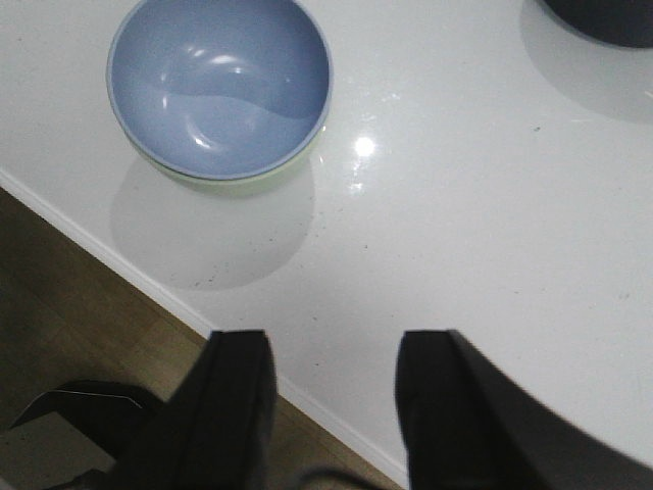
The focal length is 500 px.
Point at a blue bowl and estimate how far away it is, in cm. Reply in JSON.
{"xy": [218, 84], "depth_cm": 36.0}
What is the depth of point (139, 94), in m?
0.32
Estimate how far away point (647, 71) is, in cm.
42.2
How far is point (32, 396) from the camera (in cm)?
98.3
